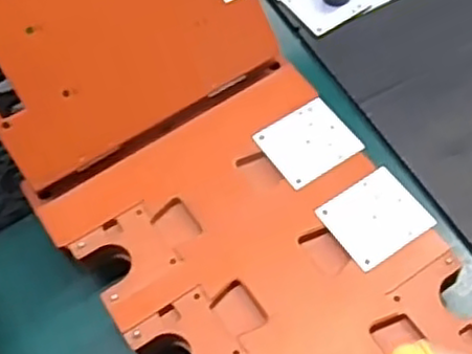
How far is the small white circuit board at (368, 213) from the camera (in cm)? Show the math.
Edges: (337, 242), (409, 192)
True span ≈ 4.7 cm
Span in pixels = sqrt((409 - 337)^2 + (242 - 192)^2) = 88 px
Focal length ≈ 710 px
Distance from the camera = focal length * true span / span in pixels = 710 * 4.7 / 88 = 37.9 cm
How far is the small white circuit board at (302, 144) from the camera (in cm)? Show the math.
Edges: (273, 166), (344, 122)
True span ≈ 4.7 cm
Span in pixels = sqrt((344 - 273)^2 + (166 - 122)^2) = 84 px
Distance from the camera = focal length * true span / span in pixels = 710 * 4.7 / 84 = 39.7 cm
